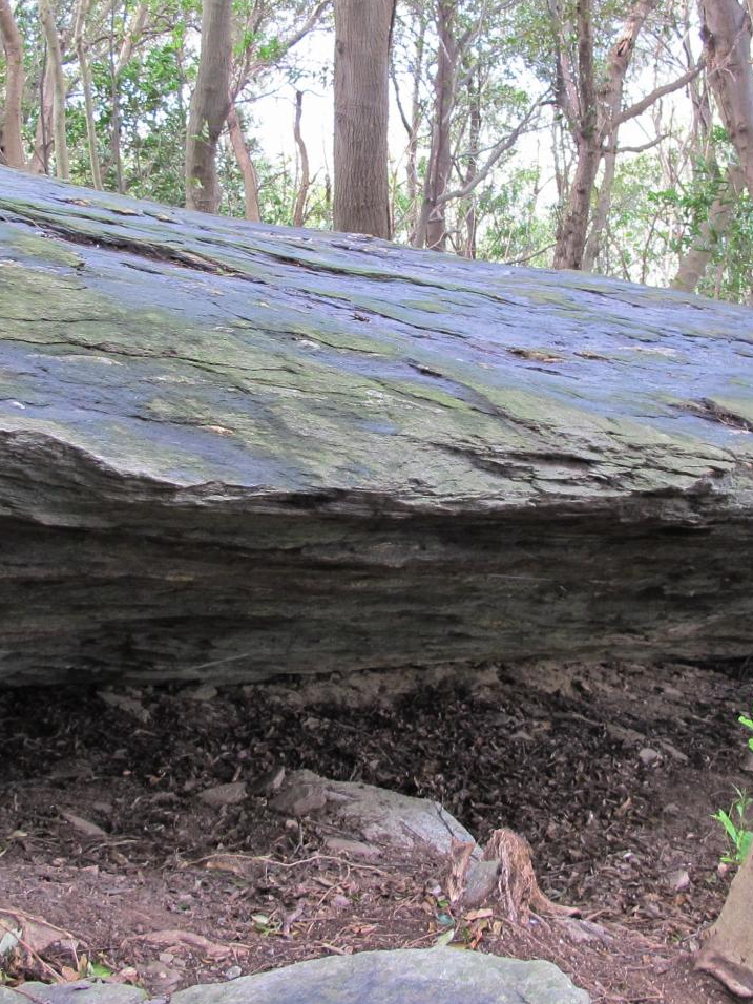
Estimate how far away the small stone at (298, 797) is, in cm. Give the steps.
Endpoints: (270, 799), (328, 798)
Actual span ≈ 22.3 cm
Span in pixels = √((328 - 270)² + (799 - 798)²) = 58 px
Focal length ≈ 1220 px
Depth = focal length × actual span / span in pixels = 1220 × 22.3 / 58 = 469.1 cm
